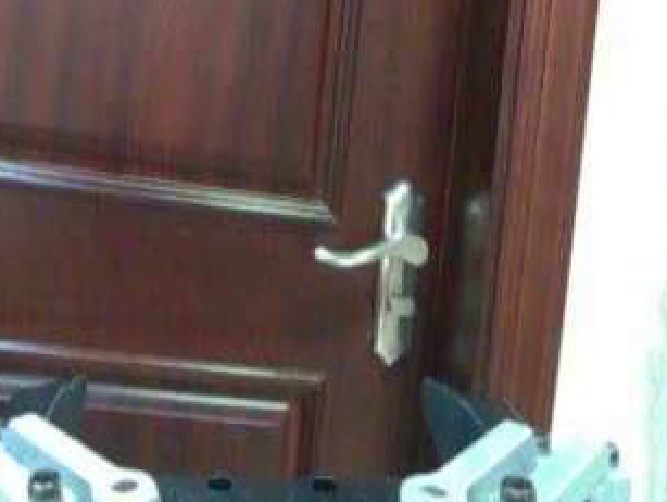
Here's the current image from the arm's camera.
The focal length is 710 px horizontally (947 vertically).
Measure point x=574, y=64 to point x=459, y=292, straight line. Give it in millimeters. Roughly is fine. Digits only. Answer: 197
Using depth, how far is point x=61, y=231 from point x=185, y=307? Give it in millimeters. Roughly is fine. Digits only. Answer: 137
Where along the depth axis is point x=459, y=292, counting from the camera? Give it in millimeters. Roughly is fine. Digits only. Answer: 752
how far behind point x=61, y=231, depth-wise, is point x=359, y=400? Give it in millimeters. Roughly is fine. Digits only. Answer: 107
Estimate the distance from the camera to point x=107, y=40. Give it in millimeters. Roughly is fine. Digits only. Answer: 673
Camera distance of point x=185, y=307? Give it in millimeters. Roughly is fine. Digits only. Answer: 719
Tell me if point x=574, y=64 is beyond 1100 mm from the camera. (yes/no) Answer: No.
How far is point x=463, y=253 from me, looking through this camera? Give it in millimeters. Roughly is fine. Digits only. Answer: 746
